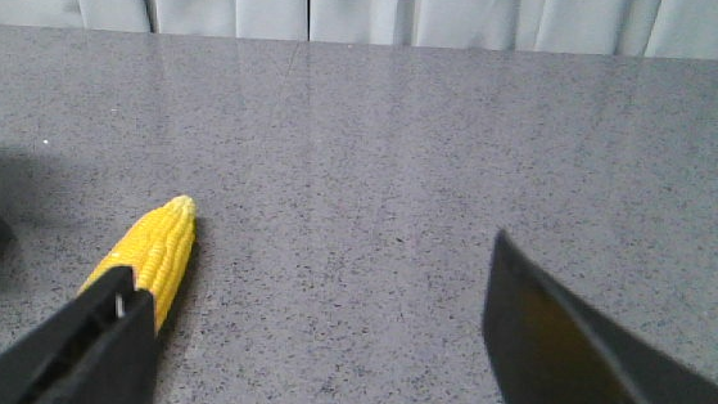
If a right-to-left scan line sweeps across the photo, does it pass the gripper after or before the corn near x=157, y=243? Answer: before
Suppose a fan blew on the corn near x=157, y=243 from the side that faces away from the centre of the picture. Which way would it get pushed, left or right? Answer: right
